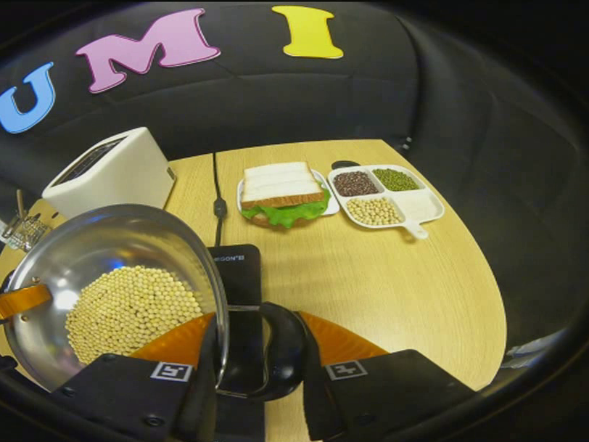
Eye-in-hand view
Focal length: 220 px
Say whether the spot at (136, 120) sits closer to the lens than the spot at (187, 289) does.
no
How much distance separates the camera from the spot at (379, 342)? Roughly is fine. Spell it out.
seventeen centimetres
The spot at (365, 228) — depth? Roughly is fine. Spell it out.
twenty-eight centimetres
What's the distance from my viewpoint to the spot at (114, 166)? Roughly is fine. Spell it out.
nineteen centimetres
